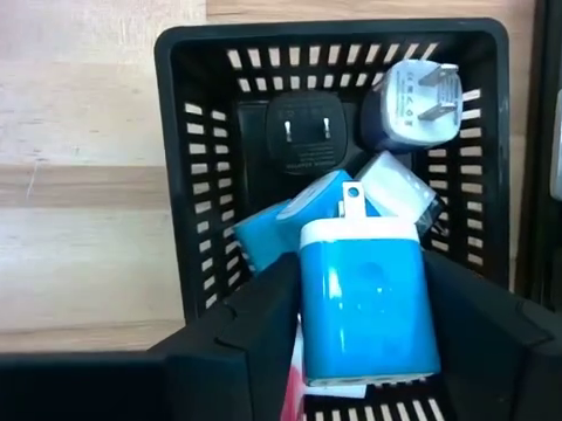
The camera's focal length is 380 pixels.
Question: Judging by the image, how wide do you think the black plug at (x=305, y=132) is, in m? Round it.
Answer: 0.03

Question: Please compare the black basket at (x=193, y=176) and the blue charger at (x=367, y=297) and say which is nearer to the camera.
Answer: blue charger

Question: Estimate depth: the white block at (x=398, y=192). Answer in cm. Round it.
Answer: 15

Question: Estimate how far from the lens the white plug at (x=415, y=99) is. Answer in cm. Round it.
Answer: 14

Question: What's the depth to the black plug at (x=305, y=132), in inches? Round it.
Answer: 6

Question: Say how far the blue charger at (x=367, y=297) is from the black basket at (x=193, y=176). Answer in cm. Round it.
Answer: 8

